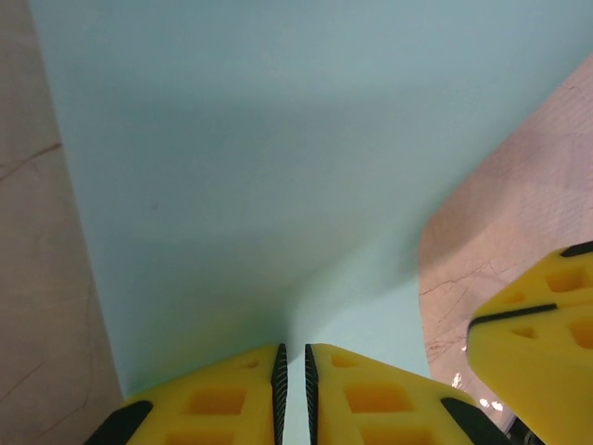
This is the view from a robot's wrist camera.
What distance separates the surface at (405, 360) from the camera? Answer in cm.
Approx. 13.8 cm.
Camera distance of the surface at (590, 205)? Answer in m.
Approx. 0.264 m.
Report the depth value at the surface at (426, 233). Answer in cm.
Approx. 12.5 cm.
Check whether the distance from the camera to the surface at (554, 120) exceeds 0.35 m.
Nope.
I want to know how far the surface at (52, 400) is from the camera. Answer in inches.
Approx. 2.4 in.
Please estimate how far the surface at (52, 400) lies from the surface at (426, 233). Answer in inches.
Approx. 4.4 in.
